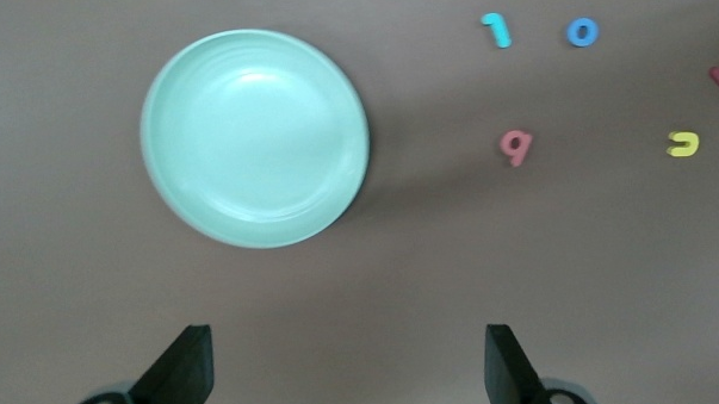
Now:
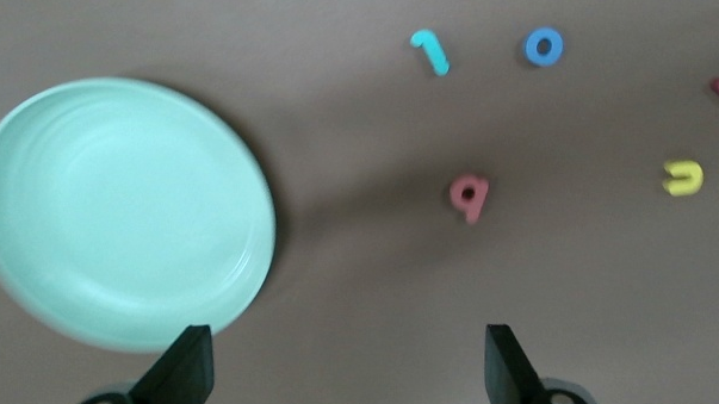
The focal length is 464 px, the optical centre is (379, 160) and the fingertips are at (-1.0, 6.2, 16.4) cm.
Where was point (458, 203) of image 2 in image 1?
[506, 150]
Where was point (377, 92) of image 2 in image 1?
[452, 58]
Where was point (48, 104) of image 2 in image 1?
[208, 46]
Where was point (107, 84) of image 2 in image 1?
[259, 33]
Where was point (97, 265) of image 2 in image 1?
[221, 178]
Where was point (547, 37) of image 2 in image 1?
[586, 25]
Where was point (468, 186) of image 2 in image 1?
[515, 137]
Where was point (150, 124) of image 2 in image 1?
[280, 68]
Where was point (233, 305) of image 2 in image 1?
[321, 220]
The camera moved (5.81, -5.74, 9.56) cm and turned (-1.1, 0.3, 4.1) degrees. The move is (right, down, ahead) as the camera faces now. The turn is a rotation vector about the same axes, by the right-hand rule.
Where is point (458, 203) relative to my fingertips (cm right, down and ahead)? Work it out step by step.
In image 1: (506, 150)
Lens distortion: small
Without the rotation = (506, 150) rotated by (1.1, -0.3, -4.1) degrees = (502, 132)
Disparity in y = 132 − 203 = -71 px
Pixels from centre = 132 − 160 = -28 px
Depth = (focal length × move down − pixels from centre × move ahead) ÷ disparity = (464 × (-5.74) − (-28) × 9.56) ÷ (-71) = (-2663.36 − (-267.68)) ÷ (-71) = -2395.68 ÷ (-71) = 33.7 cm
Right of the camera = (x − centre x) × depth ÷ focal length = (458 − 379) × 33.7 ÷ 464 = 5.7 cm
Down from the camera = (y − centre y) × depth ÷ focal length = (203 − 160) × 33.7 ÷ 464 = 3.1 cm
From the fingertips = (right, down, depth) − fingertips = (5.7, 3.1, 33.7) − (-1.0, 6.2, 16.4) = (6.7, -3.1, 17.3) cm
Would the fingertips close on that exact spot? no
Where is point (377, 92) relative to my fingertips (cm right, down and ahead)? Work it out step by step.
In image 1: (452, 58)
Lens distortion: small
Without the rotation = (452, 58) rotated by (1.1, -0.3, -4.1) degrees = (442, 44)
Disparity in x = 442 − 377 = 65 px
Pixels from centre = 442 − 379 = 63 px
Depth = (focal length × move right − pixels from centre × move ahead) ÷ disparity = (464 × 5.81 − 63 × 9.56) ÷ 65 = (2695.84 − 602.28) ÷ 65 = 2093.56 ÷ 65 = 32.2 cm
Right of the camera = (x − centre x) × depth ÷ focal length = (377 − 379) × 32.2 ÷ 464 = -0.1 cm
Down from the camera = (y − centre y) × depth ÷ focal length = (92 − 160) × 32.2 ÷ 464 = -4.7 cm
From the fingertips = (right, down, depth) − fingertips = (-0.1, -4.7, 32.2) − (-1.0, 6.2, 16.4) = (0.9, -10.9, 15.8) cm
Would the fingertips close on that exact spot? no
